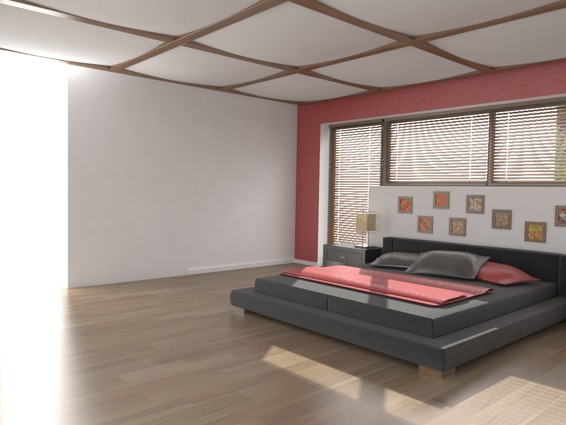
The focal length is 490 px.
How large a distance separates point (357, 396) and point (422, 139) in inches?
163

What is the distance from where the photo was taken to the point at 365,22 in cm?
362

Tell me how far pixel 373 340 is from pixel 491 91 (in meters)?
3.34

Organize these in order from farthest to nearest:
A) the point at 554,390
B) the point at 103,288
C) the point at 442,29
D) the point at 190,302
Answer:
the point at 103,288, the point at 190,302, the point at 442,29, the point at 554,390

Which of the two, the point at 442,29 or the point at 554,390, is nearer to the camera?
the point at 554,390

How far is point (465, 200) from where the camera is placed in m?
5.40

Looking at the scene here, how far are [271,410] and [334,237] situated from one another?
4859mm

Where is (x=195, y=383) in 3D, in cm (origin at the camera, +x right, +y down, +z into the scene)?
(-50, 98, 282)

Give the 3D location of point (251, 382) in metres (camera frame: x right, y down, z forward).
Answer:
(-0.18, 0.99, 2.85)

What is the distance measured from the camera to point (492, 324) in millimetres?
3519

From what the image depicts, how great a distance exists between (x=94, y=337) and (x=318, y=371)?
5.70 feet

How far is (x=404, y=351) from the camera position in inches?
123

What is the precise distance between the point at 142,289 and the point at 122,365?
2.38 m

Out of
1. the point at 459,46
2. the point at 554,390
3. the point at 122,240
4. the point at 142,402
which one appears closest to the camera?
the point at 142,402

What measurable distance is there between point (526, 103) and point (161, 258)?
4527 mm

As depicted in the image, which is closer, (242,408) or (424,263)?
(242,408)

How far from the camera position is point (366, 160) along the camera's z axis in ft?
22.3

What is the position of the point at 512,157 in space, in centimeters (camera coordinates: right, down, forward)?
(248, -60, 531)

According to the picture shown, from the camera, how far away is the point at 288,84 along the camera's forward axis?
570 centimetres

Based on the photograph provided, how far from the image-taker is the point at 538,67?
4.90m

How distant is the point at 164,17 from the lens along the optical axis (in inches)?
138

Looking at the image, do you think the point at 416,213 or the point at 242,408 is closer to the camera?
the point at 242,408

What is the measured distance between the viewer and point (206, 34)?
13.1ft
